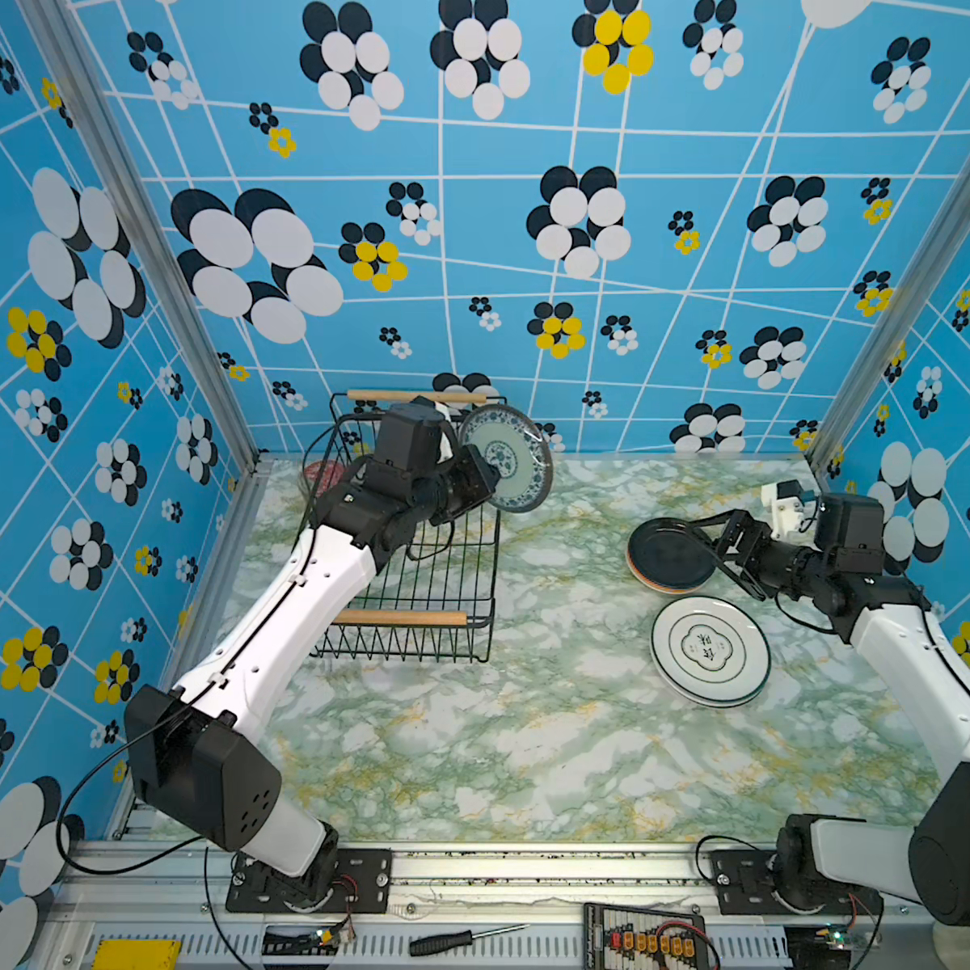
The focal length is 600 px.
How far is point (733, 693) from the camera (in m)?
0.867
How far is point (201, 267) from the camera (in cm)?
95.2
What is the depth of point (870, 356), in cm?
104.8
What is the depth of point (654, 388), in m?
1.147
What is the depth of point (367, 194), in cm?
87.6
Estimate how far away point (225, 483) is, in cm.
118.9
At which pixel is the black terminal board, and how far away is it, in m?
(618, 935), 0.702 m
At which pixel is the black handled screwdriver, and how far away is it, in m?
(458, 938), 0.712 m
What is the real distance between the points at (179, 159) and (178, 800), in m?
0.831
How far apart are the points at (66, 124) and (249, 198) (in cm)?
21.8
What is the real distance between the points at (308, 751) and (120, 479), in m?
0.477
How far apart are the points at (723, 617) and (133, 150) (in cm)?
110.5
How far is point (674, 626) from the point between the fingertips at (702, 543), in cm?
18.5
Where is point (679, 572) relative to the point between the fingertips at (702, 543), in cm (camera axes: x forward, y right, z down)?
18.2, 2.4, 6.0
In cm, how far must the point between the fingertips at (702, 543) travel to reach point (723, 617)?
19.3
